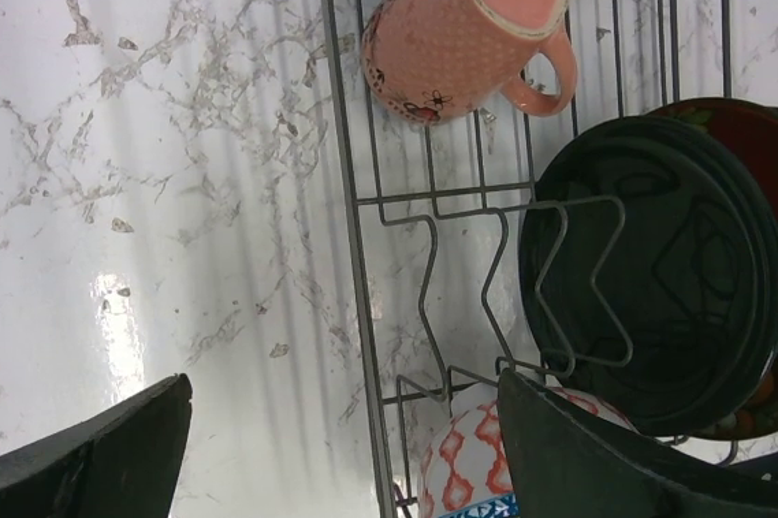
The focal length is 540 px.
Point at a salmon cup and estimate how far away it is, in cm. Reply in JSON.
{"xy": [450, 52], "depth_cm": 21.3}
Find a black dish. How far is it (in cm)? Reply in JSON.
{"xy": [669, 264], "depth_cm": 24.2}
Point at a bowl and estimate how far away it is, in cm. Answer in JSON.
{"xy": [471, 462], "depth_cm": 22.6}
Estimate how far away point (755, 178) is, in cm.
21.0
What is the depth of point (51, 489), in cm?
8.1
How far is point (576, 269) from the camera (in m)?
0.280
